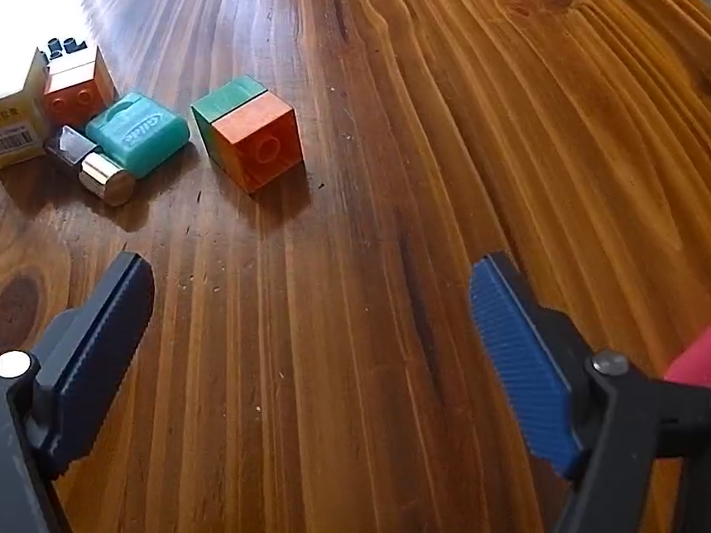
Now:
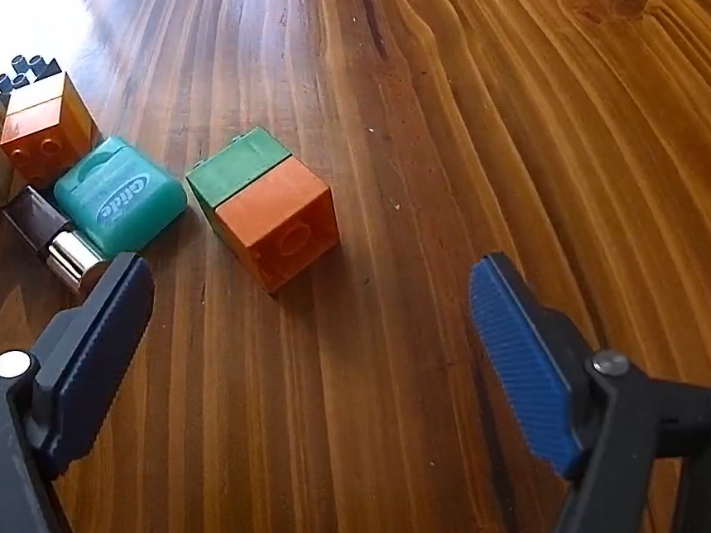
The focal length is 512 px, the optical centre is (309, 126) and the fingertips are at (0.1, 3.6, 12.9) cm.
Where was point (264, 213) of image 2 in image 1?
[247, 123]
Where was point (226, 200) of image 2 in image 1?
[219, 117]
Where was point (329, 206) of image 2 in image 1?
[294, 130]
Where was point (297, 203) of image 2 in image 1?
[271, 117]
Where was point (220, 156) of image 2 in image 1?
[216, 92]
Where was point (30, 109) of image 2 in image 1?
[68, 71]
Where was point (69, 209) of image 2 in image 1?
[97, 139]
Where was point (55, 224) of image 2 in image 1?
[87, 147]
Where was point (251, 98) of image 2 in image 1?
[241, 69]
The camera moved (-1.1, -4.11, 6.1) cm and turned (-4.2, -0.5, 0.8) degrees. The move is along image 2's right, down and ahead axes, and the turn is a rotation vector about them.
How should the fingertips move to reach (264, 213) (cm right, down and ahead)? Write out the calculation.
In image 1: (247, 123)
Lens distortion: small
Without the rotation = (247, 123) rotated by (4.2, 0.5, -0.8) degrees = (251, 86)
Shift in y = 86 − 213 = -127 px
Pixels from centre = 86 − 126 = -40 px
Depth = (focal length × move down − pixels from centre × move ahead) / shift = (512 × (-4.11) − (-40) × 6.1) / (-127) = (-2104.32 − (-244)) / (-127) = -1860.32 / (-127) = 14.6 cm
Right of the camera = (x − centre x) × depth / focal length = (264 − 309) × 14.6 / 512 = -1.3 cm
Down from the camera = (y − centre y) × depth / focal length = (213 − 126) × 14.6 / 512 = 2.5 cm
From the fingertips = (right, down, depth) − fingertips = (-1.3, 2.5, 14.6) − (0.1, 3.6, 12.9) = (-1.4, -1.1, 1.7) cm
Is that point where the fingertips would close? no
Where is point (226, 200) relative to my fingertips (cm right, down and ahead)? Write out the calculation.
In image 1: (219, 117)
Lens distortion: small
Without the rotation = (219, 117) rotated by (4.2, 0.5, -0.8) degrees = (223, 81)
Shift in y = 81 − 200 = -119 px
Pixels from centre = 81 − 126 = -45 px
Depth = (focal length × move down − pixels from centre × move ahead) / shift = (512 × (-4.11) − (-45) × 6.1) / (-119) = (-2104.32 − (-274.5)) / (-119) = -1829.82 / (-119) = 15.4 cm
Right of the camera = (x − centre x) × depth / focal length = (226 − 309) × 15.4 / 512 = -2.5 cm
Down from the camera = (y − centre y) × depth / focal length = (200 − 126) × 15.4 / 512 = 2.2 cm
From the fingertips = (right, down, depth) − fingertips = (-2.5, 2.2, 15.4) − (0.1, 3.6, 12.9) = (-2.6, -1.4, 2.5) cm
Is that point where the fingertips would close? no
